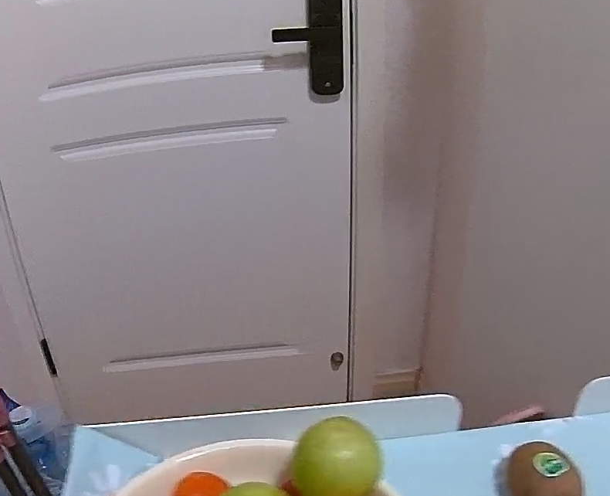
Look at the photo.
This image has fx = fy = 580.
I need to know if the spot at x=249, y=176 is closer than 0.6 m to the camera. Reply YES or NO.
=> NO
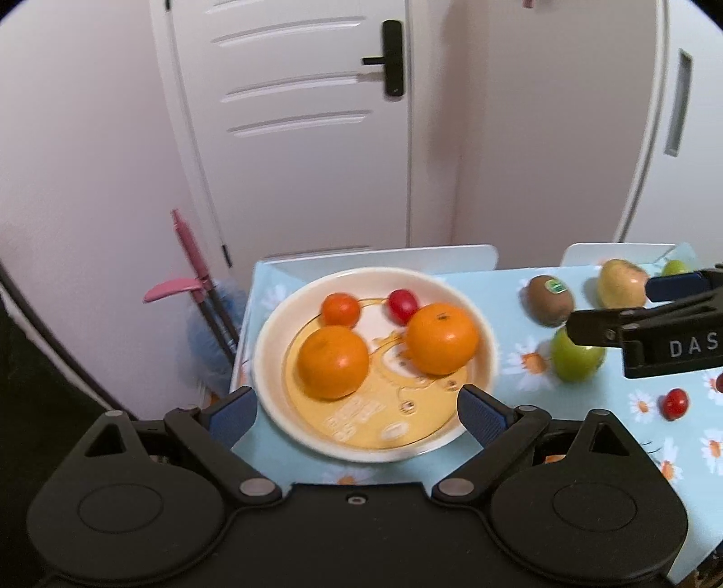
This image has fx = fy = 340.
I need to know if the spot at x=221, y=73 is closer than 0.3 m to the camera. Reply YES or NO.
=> NO
